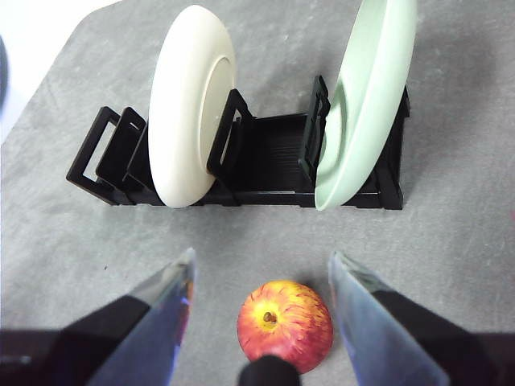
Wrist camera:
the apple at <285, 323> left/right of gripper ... Right.
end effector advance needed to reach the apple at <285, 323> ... 98 mm.
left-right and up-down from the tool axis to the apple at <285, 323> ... Right 16 mm, down 114 mm.
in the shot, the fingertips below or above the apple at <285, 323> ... Above.
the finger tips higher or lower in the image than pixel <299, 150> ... Lower.
